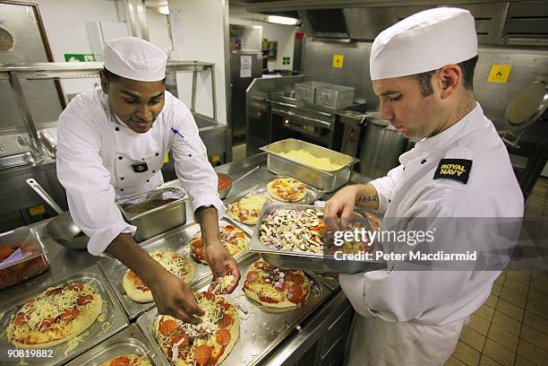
The white chef hat at pixel (423, 43) and the uncooked pizza at pixel (55, 316): which of them is farther from the lens?
A) the white chef hat
B) the uncooked pizza
B
How much distance separates the camera from the deep metal pan at pixel (308, 170)?
A) 28 in
B) 56 in
B
I want to know how far the spot at pixel (398, 294) is from the camera.
A) 48 in
B) 80 in
C) 29 in
C
Estimate depth: the spot at pixel (461, 82).
A) 19 in
B) 28 in
B
Depth estimate for the spot at pixel (451, 31), please.
A) 10 in
B) 28 in
C) 46 in
D) 17 in
B
Find the distance between the spot at pixel (221, 94) and the camera.
A) 82 in
B) 55 in
A
Say how far the deep metal pan at pixel (308, 170) is from the white chef hat at pixel (423, 43).
A) 11 in
B) 19 in
C) 50 in
D) 31 in
D
